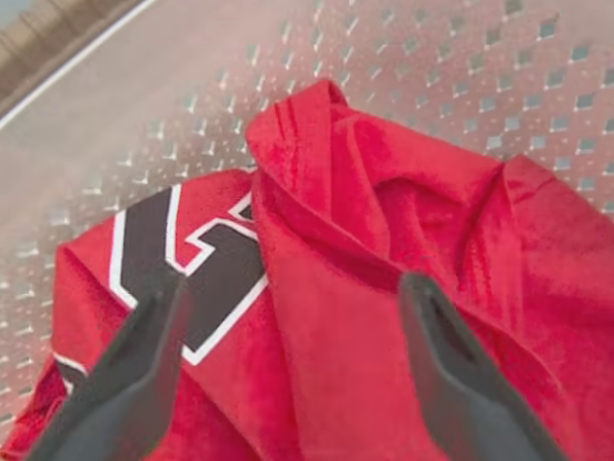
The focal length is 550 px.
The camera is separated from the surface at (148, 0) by 14 centimeters.
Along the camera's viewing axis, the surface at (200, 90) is 18 centimeters out.
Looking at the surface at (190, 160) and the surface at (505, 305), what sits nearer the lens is the surface at (505, 305).
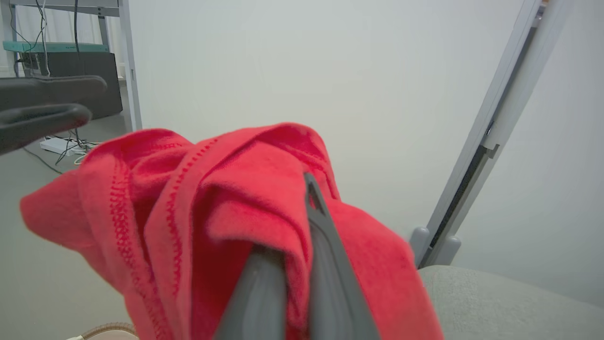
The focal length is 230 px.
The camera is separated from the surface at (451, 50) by 46 centimeters.
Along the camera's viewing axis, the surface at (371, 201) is 65 centimeters out.
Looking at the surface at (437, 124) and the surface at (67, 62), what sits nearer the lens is the surface at (437, 124).
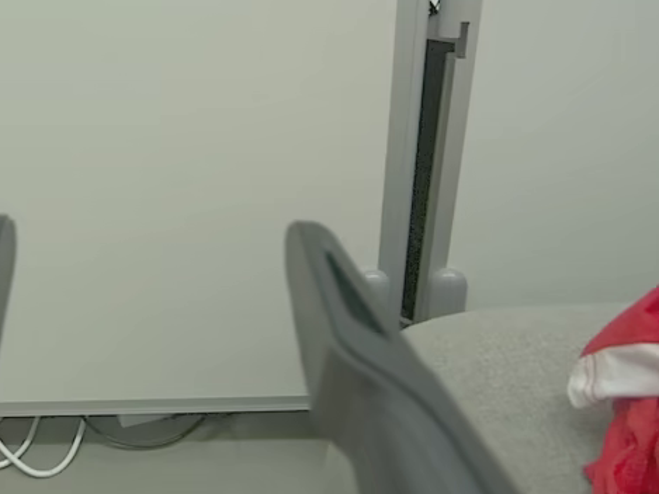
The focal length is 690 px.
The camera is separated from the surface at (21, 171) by 65 centimeters.
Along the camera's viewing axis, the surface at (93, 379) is 78 centimeters out.
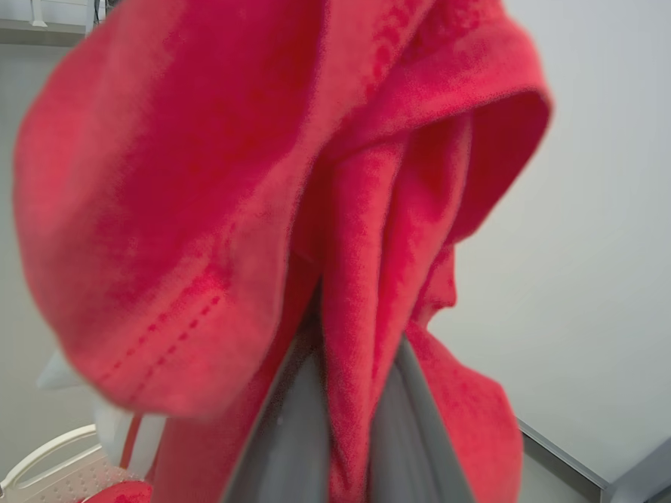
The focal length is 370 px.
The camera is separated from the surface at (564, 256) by 53 centimeters.
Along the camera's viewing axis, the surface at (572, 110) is 47 centimeters out.
